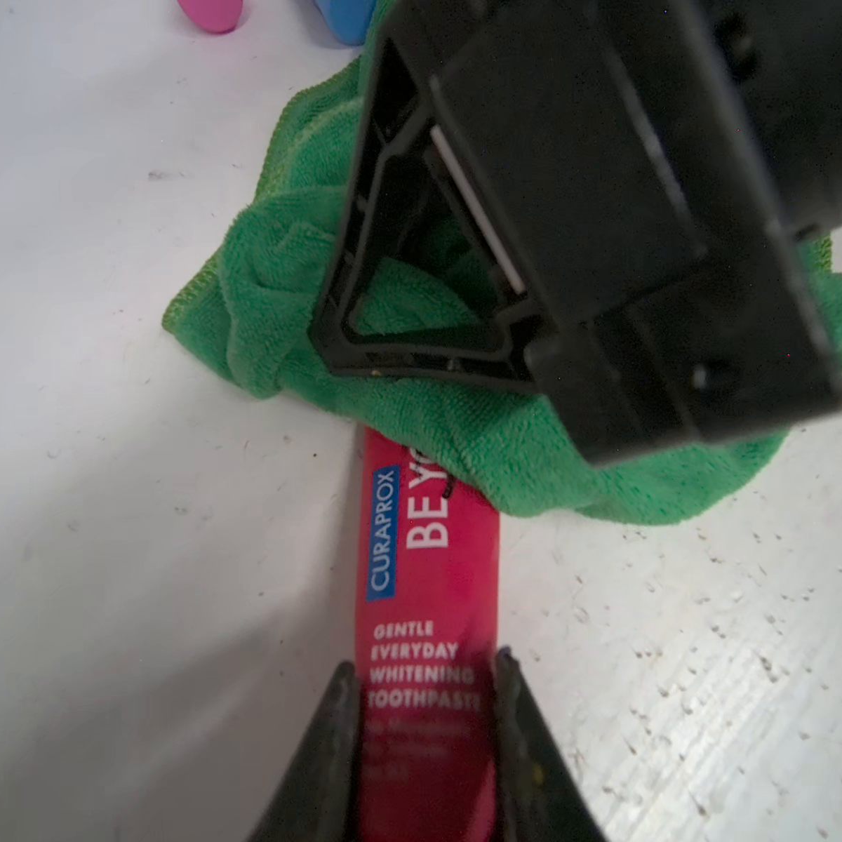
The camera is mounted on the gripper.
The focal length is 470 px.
Prompt: Please report the left/right offset of the green cloth seen at (473, 436) from the gripper. Use cm. Format: JSON Positive means left.
Response: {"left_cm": -1.3}

Prompt: Give the depth of the green cloth seen at (473, 436) relative to the camera. Use cm. Format: JSON
Response: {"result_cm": 10.6}

